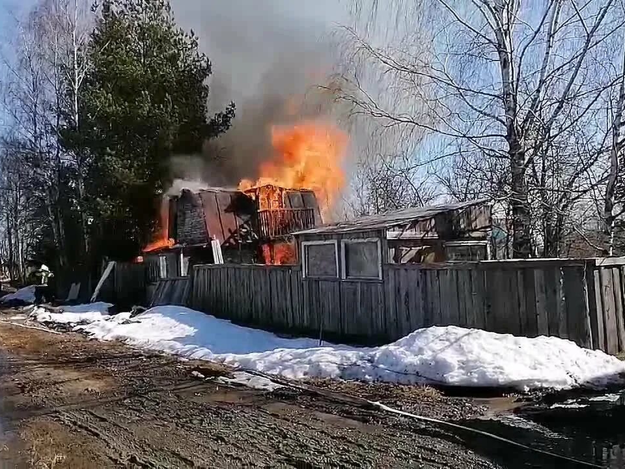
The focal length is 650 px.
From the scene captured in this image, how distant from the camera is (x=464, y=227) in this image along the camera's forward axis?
13.6 meters

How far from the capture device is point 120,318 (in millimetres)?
18606

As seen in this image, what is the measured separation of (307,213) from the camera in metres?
24.5

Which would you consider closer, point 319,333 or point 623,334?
point 623,334

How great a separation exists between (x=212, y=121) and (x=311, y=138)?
5.99 metres

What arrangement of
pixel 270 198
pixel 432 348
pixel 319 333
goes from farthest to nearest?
pixel 270 198 → pixel 319 333 → pixel 432 348

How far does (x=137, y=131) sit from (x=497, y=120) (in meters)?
17.6

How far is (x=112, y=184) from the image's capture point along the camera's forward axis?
2589 cm

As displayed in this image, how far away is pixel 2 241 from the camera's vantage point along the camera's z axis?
2512 inches

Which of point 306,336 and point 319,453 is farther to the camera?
point 306,336

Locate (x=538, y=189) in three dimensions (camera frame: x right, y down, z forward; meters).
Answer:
(4.17, -0.84, 12.33)

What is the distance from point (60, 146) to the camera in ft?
97.0

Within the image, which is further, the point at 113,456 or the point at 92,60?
the point at 92,60

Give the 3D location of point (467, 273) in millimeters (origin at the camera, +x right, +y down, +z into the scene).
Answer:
(2458, 618, 10573)

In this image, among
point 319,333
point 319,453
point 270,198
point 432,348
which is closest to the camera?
point 319,453

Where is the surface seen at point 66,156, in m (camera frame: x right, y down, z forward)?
(-11.76, -3.72, 30.52)

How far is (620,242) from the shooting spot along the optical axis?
13601 mm

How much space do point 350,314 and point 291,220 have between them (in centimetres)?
1177

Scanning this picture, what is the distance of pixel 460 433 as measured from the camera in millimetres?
6477

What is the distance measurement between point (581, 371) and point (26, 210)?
42.2 meters

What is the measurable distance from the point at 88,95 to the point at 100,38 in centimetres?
355

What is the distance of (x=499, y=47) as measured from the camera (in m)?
12.4

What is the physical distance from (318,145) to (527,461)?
2023 centimetres
